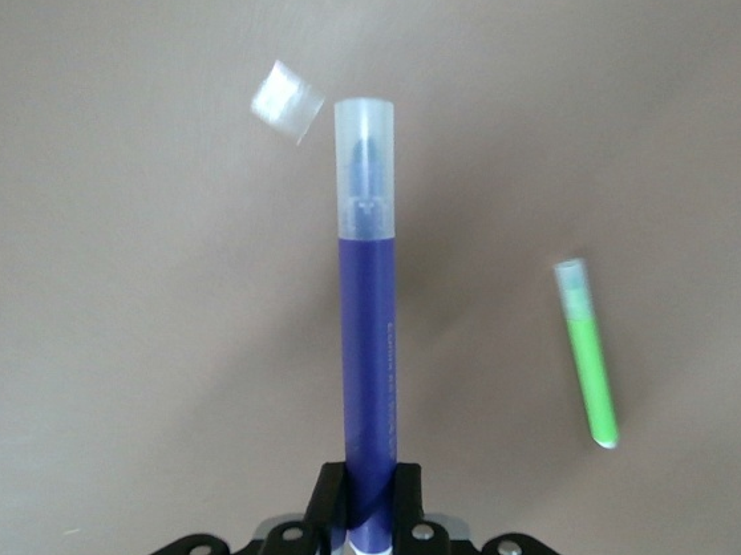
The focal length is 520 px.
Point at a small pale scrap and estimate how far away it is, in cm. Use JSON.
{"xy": [287, 101], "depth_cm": 25.4}
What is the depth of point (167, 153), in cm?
25.6
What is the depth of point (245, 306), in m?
0.286
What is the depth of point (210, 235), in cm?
27.2
